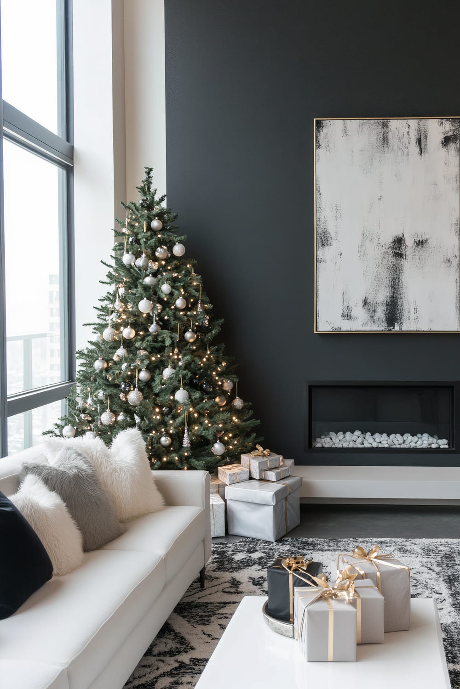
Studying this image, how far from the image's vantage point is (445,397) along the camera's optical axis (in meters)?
4.64

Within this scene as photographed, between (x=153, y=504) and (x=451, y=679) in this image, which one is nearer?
(x=451, y=679)

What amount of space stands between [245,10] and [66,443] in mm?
3595

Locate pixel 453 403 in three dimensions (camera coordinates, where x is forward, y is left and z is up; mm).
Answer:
(4574, -1698, -445)

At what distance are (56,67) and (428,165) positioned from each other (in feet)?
9.62

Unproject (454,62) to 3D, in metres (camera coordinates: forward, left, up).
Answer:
(4.44, -1.65, 2.08)

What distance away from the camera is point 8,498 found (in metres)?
2.03

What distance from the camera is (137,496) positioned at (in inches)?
111

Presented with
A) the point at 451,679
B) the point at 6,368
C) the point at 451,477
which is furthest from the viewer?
the point at 451,477

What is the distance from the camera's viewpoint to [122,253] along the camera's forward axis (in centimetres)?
418

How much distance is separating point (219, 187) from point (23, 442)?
235 cm

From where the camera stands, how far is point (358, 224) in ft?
14.7

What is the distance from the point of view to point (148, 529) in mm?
2625

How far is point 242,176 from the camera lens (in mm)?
4625

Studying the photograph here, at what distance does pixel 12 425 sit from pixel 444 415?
315 cm

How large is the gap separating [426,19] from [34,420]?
4070 mm

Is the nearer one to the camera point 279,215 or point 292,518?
point 292,518

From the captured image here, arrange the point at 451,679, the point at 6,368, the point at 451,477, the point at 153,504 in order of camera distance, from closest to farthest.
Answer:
the point at 451,679
the point at 153,504
the point at 6,368
the point at 451,477

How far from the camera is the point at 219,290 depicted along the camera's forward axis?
4688 mm

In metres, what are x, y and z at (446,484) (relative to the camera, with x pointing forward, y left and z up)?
(4.21, -1.52, -0.98)

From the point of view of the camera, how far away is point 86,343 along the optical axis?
4801 mm

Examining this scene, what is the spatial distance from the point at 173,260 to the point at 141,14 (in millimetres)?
2149
